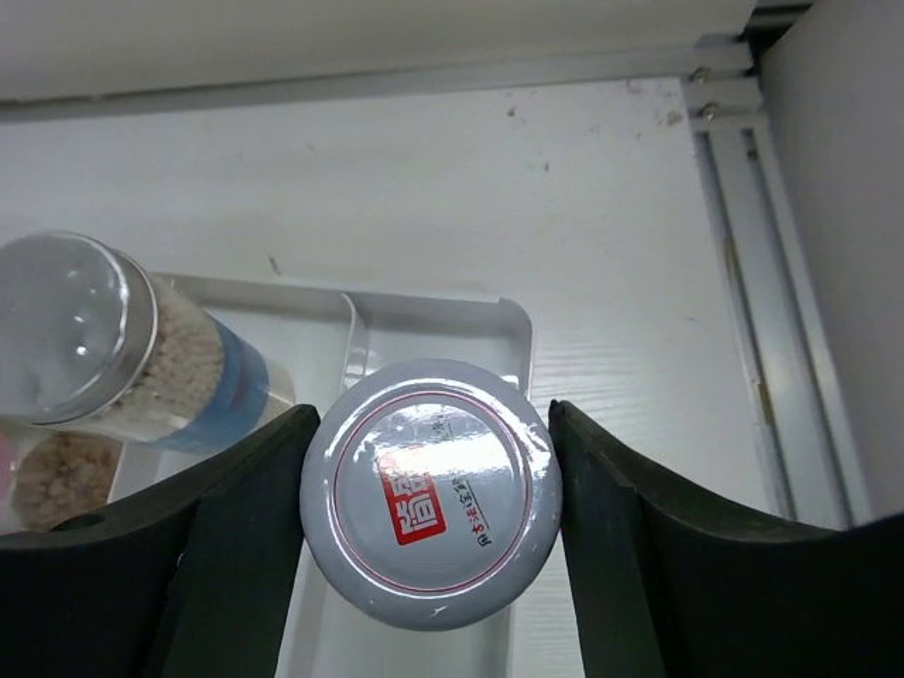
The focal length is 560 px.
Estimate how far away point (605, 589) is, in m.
0.095
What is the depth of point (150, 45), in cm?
35.0
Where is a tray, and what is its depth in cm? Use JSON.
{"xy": [331, 338], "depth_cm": 30.8}
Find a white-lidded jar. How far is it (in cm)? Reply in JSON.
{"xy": [108, 353], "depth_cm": 15.7}
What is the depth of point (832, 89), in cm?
33.1
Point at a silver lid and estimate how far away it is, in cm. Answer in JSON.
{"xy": [431, 480], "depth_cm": 12.0}
